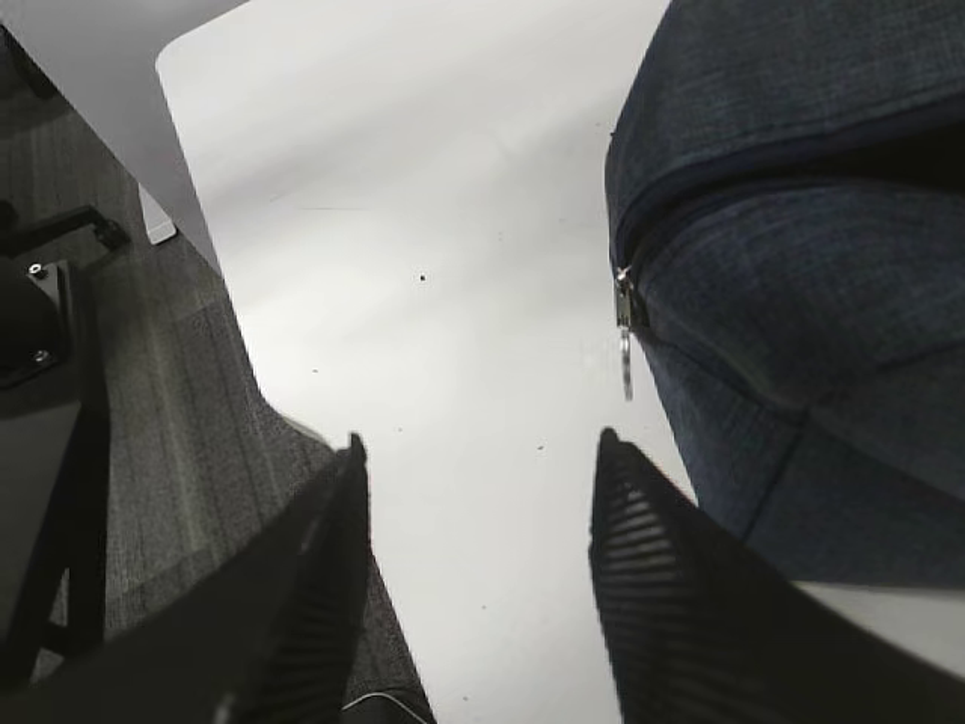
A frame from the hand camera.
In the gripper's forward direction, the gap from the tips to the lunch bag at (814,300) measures 4.1 centimetres.
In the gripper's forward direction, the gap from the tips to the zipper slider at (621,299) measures 10.3 centimetres.
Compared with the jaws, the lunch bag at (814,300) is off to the right.
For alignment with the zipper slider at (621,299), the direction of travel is right.
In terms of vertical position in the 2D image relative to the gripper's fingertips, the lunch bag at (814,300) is further up.
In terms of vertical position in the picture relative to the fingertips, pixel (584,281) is further up.
